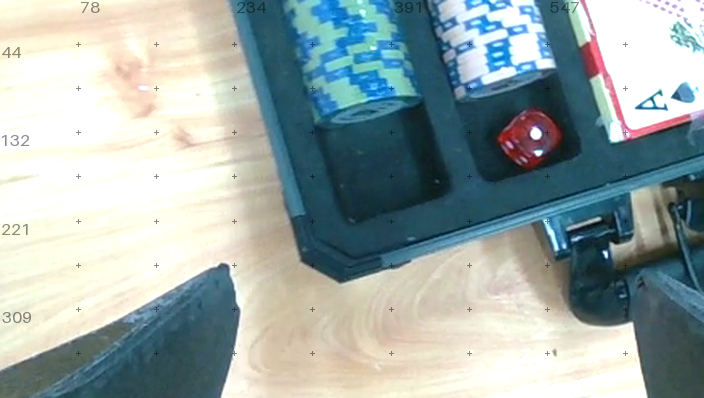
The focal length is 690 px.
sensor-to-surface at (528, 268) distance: 29.9 cm.
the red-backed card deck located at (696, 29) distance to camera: 25.0 cm.
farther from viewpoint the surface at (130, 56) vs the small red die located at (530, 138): The surface at (130, 56).
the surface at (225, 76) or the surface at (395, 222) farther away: The surface at (225, 76).
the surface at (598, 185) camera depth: 25.1 cm.
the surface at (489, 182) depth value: 24.9 cm.
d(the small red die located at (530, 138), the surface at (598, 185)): 3.1 cm.
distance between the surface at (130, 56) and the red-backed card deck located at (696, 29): 22.7 cm.
